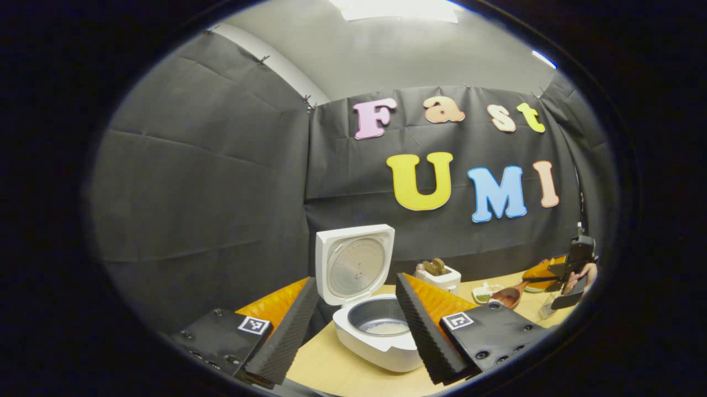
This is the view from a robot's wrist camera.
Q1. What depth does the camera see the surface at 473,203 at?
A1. 74.1 centimetres

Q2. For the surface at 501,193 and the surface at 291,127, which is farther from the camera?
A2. the surface at 291,127

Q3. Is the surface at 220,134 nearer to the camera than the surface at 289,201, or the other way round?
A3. the surface at 220,134

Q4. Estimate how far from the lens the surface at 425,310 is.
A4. 8.0 centimetres

